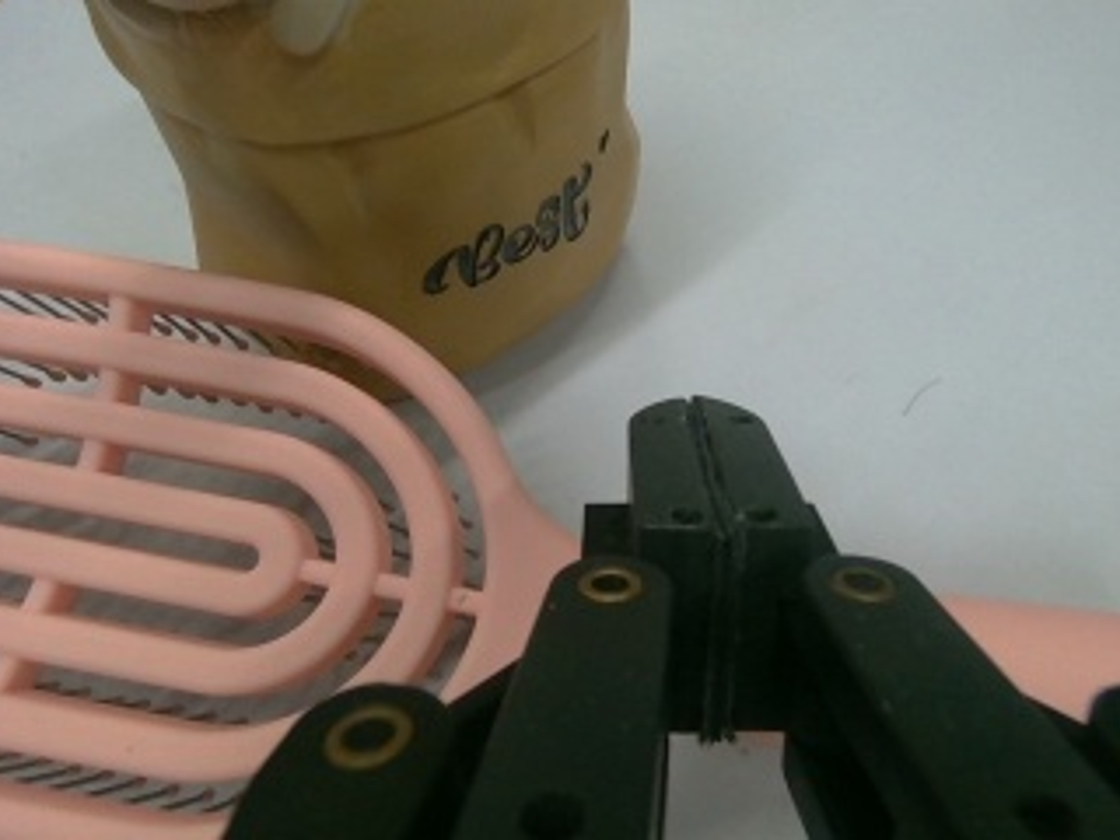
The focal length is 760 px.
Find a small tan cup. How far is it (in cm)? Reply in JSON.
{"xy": [404, 152], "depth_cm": 9.9}
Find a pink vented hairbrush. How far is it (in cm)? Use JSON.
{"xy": [267, 509], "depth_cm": 9.9}
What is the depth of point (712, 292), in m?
0.160
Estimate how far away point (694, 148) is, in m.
0.182
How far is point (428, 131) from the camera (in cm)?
9.8
